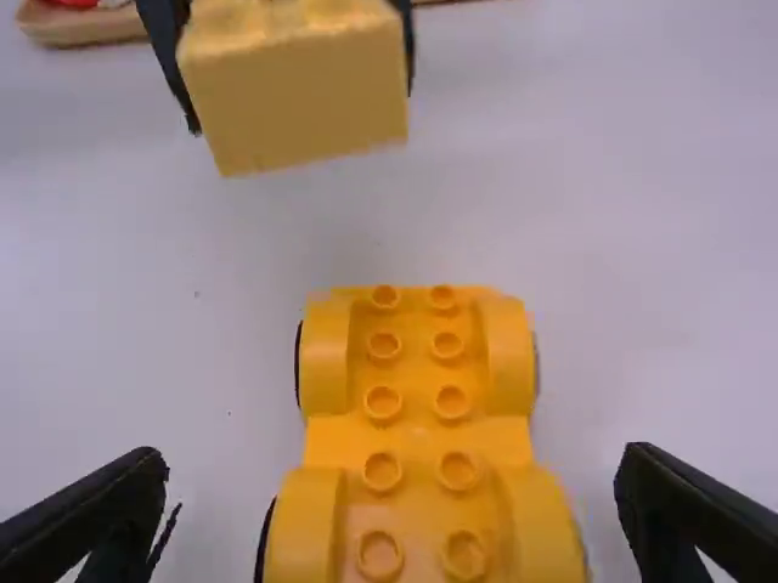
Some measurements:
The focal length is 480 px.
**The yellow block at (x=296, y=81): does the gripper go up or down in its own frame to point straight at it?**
up

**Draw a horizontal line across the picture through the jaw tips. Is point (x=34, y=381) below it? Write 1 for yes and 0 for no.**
0

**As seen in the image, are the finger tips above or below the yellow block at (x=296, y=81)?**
below

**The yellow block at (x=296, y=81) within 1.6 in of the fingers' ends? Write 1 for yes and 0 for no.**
0

